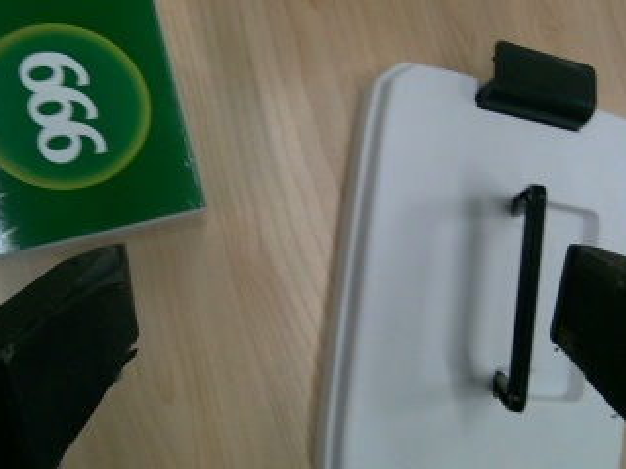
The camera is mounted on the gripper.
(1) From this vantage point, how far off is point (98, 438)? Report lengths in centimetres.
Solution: 20.4 centimetres
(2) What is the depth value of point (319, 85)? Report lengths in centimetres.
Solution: 23.7 centimetres
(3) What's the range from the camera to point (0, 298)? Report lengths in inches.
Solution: 7.7 inches
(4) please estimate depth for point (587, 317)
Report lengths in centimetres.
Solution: 8.1 centimetres
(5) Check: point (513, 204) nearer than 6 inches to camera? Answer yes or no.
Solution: No
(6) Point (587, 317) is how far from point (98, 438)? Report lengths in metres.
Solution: 0.215 metres
